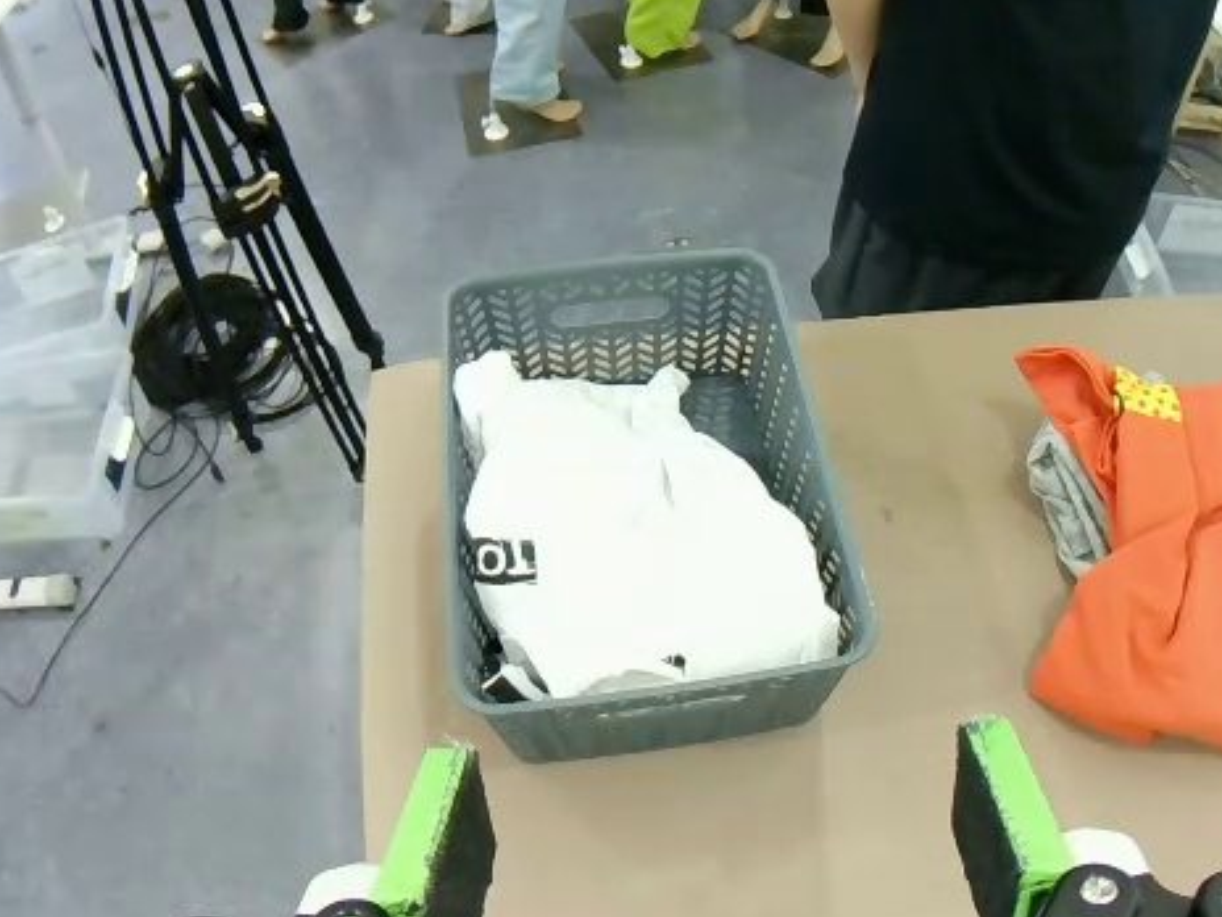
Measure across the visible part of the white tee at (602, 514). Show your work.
Real span ≈ 17.9 cm
Endpoints: (463, 533), (766, 492)
Span in the image = √((766 - 463)² + (533 - 492)²) = 306 px
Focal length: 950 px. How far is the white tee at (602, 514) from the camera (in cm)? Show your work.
Distance = focal length × real span / span in the image = 950 × 17.9 / 306 = 55.6 cm
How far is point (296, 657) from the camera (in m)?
1.49
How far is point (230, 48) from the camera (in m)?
2.52
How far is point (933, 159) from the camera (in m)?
0.87
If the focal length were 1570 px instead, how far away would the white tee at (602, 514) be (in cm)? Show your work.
Distance = focal length × real span / span in the image = 1570 × 17.9 / 306 = 91.8 cm
